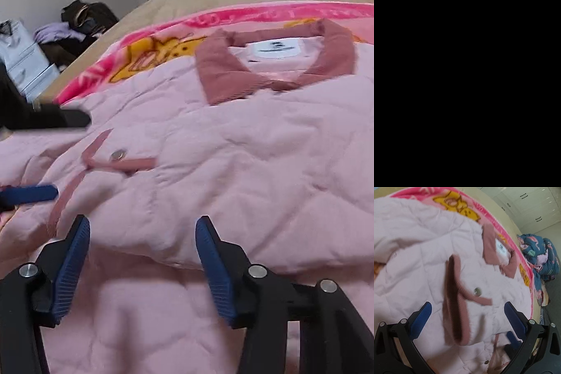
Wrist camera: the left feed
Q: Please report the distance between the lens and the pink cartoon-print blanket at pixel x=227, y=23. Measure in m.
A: The pink cartoon-print blanket at pixel x=227, y=23 sits about 0.486 m away.
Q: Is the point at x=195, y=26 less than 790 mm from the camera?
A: Yes
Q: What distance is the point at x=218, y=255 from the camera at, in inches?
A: About 3.8 in.
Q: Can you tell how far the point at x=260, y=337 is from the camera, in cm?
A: Its depth is about 5.8 cm.
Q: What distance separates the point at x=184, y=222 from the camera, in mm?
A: Its depth is about 165 mm.
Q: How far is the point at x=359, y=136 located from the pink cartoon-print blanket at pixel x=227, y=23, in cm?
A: Around 48.6 cm.
